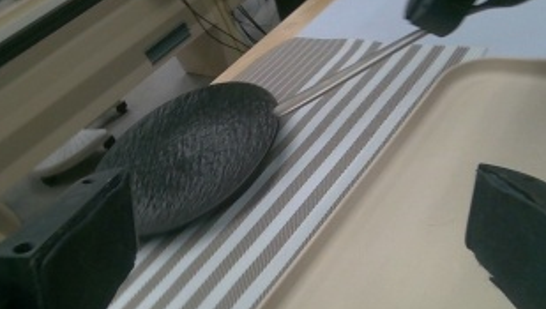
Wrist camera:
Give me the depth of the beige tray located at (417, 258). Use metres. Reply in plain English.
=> The estimated depth of the beige tray located at (417, 258) from the camera is 0.223 metres.
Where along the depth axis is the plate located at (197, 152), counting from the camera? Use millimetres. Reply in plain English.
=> Looking through the camera, the plate located at (197, 152) is about 375 millimetres away.
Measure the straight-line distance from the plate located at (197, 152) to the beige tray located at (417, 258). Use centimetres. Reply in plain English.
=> The distance separating the plate located at (197, 152) and the beige tray located at (417, 258) is roughly 22.9 centimetres.
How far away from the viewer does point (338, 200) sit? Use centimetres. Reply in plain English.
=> In camera coordinates, point (338, 200) has a depth of 27.8 centimetres.
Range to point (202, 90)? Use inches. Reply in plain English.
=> The z-distance from the camera to point (202, 90) is 17.1 inches.
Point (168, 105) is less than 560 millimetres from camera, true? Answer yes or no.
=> Yes
